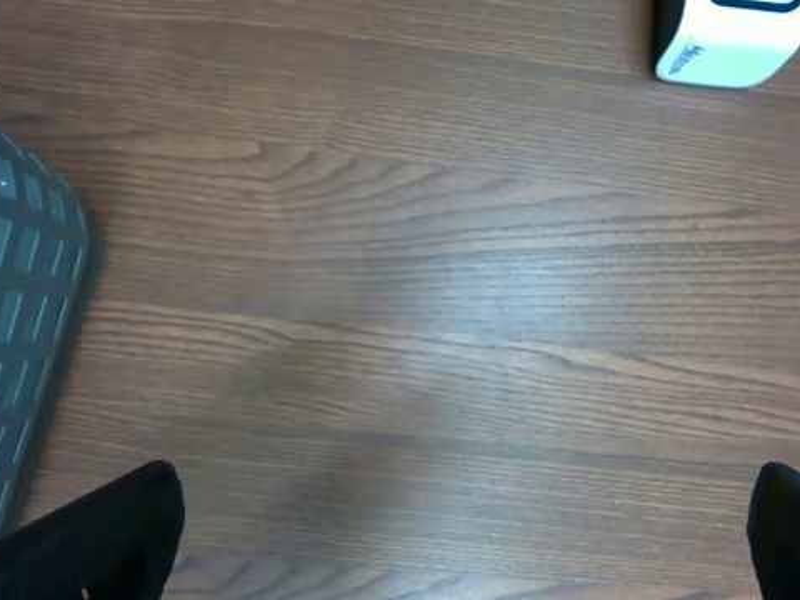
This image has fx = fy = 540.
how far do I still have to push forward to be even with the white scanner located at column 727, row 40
Approx. 33.6 centimeters.
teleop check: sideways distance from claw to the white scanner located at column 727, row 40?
18.4 centimeters right or so.
